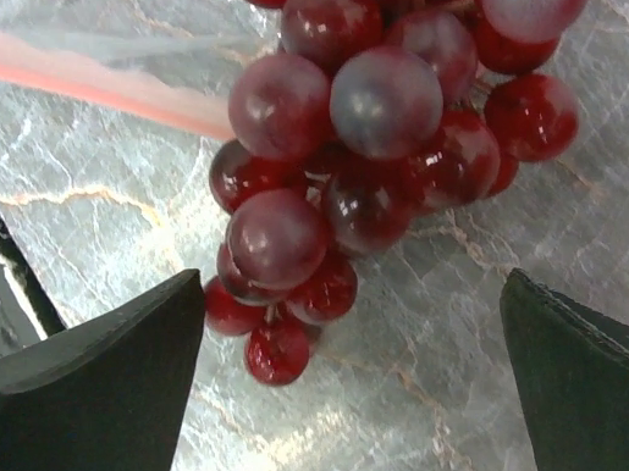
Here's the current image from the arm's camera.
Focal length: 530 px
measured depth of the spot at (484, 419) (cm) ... 16.4
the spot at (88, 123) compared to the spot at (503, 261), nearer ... spot at (503, 261)
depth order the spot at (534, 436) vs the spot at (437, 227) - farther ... spot at (437, 227)
